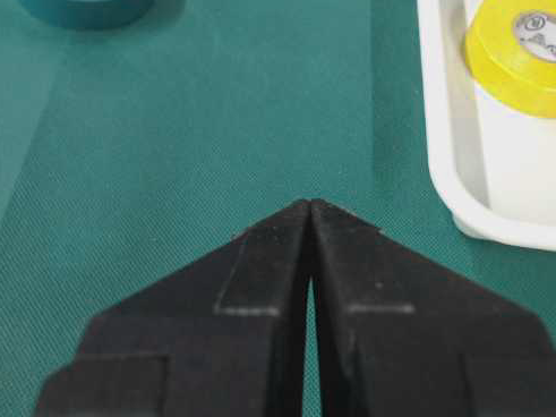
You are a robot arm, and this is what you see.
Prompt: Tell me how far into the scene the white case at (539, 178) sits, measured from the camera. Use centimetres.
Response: 31.1 cm

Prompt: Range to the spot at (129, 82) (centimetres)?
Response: 31.7 cm

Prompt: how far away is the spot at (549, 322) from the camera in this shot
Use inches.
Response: 10.7 in

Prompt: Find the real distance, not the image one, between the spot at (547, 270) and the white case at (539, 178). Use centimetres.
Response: 4.5 cm

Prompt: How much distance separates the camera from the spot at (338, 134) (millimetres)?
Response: 313 mm

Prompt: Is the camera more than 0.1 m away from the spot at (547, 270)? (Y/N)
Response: Y

